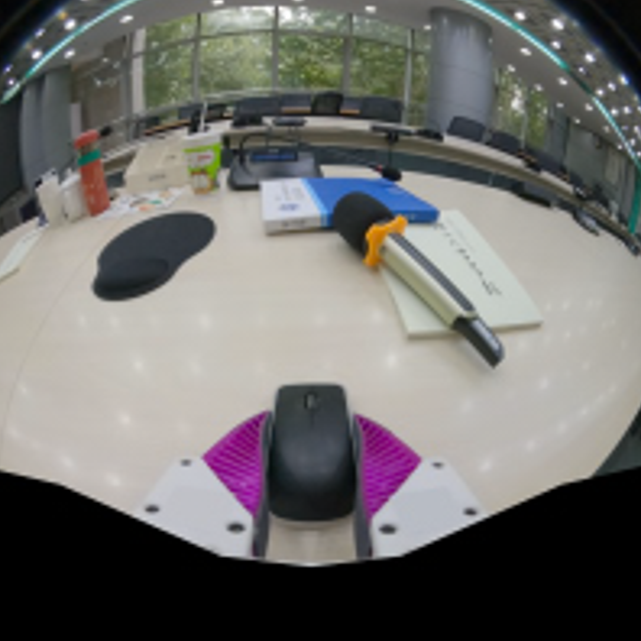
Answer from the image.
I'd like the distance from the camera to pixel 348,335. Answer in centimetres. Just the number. 27.2
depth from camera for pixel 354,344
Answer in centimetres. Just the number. 26.3
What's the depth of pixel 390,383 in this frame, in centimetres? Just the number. 23.4
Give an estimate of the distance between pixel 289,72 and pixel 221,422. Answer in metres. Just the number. 5.493
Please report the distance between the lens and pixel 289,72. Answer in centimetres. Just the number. 347.0
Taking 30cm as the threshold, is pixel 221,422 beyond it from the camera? nope
